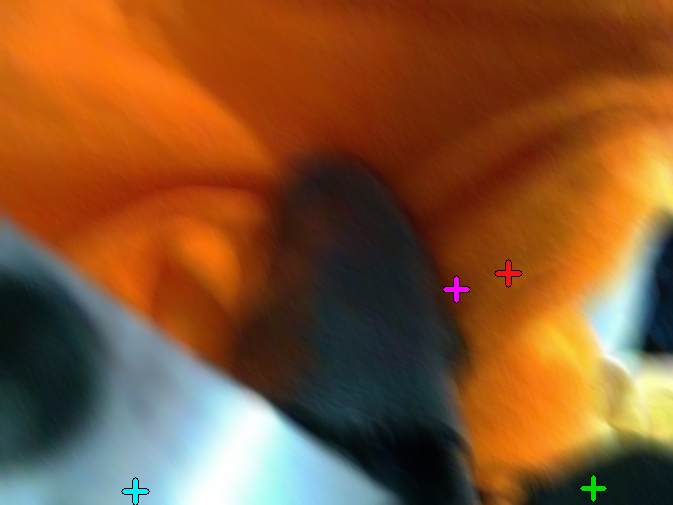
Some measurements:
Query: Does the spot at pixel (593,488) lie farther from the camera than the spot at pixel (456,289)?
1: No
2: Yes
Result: 1: No
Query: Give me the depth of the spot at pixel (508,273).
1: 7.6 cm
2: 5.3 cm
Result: 1: 7.6 cm
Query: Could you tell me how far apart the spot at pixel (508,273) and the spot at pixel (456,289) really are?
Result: 0.8 cm.
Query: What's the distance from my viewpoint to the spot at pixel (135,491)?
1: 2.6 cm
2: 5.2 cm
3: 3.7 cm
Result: 2: 5.2 cm
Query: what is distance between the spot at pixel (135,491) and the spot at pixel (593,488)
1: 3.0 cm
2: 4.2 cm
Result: 2: 4.2 cm
